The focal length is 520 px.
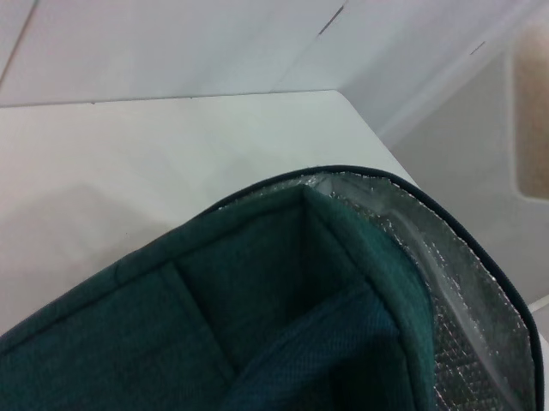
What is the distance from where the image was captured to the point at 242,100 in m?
0.662

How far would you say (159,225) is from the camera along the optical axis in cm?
44.8

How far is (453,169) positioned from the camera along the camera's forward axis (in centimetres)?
156.3

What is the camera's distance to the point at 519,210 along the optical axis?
59.64 inches

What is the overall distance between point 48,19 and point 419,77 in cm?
91.4

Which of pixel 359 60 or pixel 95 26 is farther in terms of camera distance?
pixel 359 60

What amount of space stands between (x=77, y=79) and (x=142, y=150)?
8.5 centimetres

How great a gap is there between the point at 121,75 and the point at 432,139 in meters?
1.261

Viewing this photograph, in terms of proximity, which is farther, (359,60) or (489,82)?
(489,82)

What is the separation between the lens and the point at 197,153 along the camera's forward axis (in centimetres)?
54.2

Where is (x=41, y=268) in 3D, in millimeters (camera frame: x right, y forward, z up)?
(-154, 357, -41)

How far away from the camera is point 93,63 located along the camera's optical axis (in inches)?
17.15

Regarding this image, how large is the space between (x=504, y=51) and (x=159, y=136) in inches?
47.69

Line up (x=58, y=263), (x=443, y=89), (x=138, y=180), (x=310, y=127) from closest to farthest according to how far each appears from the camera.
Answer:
(x=58, y=263) → (x=138, y=180) → (x=310, y=127) → (x=443, y=89)

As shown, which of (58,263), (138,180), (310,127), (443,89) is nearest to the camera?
(58,263)

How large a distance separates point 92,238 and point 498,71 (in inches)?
53.19

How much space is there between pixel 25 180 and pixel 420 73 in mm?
915

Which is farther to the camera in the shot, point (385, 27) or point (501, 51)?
point (501, 51)

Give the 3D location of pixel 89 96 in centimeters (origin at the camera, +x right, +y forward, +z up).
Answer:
(-16.1, 47.3, 10.0)

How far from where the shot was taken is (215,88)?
61.0 cm

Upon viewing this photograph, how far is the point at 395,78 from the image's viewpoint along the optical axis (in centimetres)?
102.4

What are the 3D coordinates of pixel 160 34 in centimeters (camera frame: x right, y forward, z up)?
(-9.3, 45.4, 15.0)

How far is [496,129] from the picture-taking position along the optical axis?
148.4 centimetres
